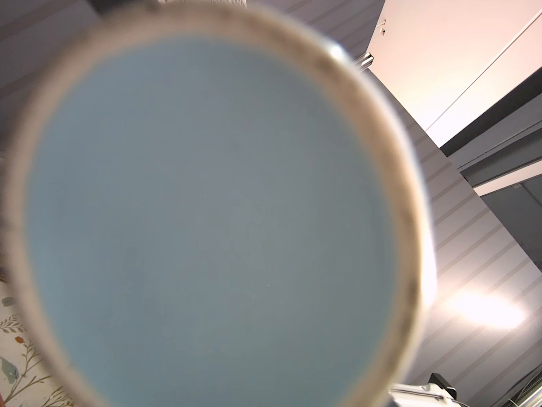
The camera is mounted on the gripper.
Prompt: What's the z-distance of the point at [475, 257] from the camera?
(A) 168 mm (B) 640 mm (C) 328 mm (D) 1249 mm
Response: B

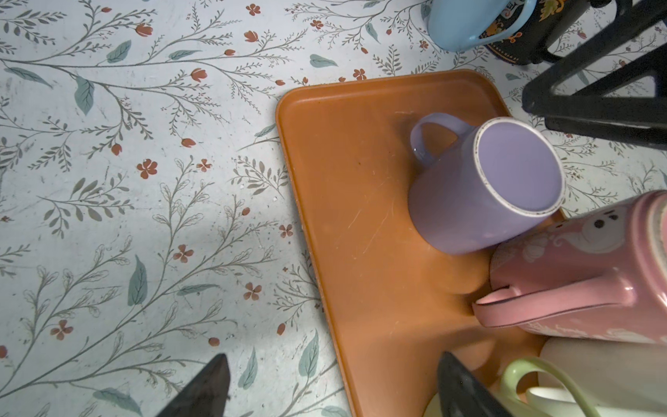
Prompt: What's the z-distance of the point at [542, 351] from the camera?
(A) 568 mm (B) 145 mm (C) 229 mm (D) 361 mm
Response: C

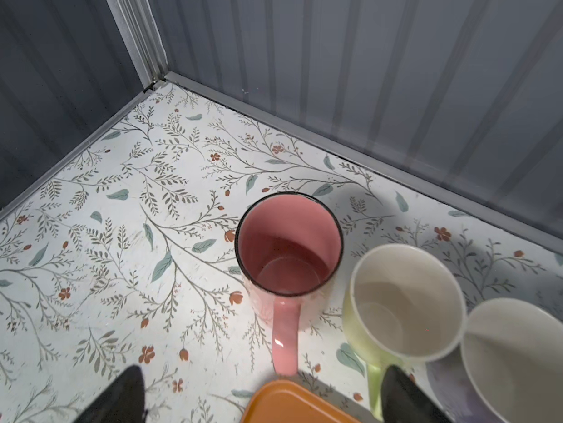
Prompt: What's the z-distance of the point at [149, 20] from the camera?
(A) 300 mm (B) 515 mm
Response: B

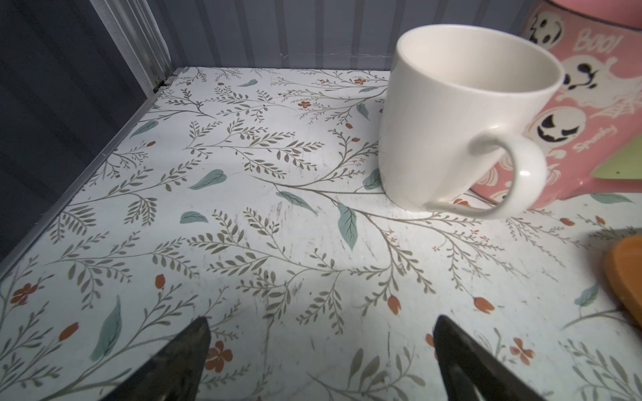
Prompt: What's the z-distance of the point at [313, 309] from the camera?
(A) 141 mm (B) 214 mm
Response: A

